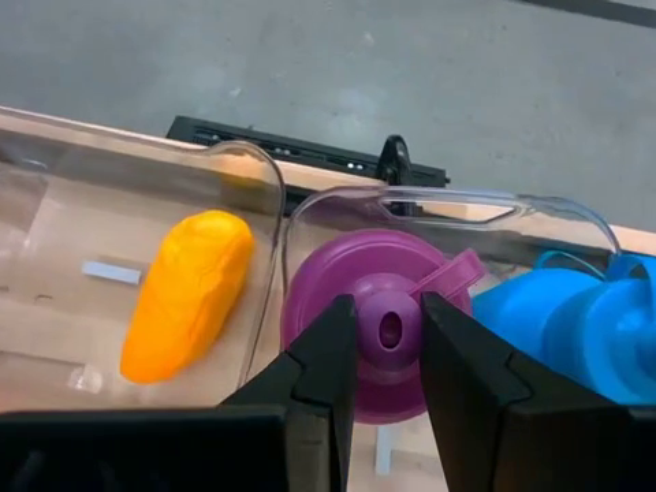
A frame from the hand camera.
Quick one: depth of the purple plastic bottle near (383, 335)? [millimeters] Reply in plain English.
Its depth is about 104mm.

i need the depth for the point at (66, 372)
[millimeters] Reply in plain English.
It's about 303mm away.

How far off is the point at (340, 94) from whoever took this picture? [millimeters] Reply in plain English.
Looks like 1303mm.

